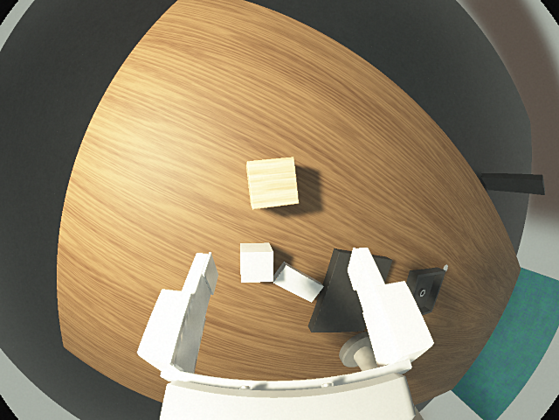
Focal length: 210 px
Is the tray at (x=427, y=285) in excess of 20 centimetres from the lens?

Yes.

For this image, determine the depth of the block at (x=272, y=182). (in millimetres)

229 millimetres.

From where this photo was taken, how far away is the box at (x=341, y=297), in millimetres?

302 millimetres.

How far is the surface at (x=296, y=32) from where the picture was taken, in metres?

0.26 metres.

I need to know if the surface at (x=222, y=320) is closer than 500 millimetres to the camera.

Yes.

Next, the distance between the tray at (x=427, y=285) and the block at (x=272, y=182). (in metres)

0.42 metres.

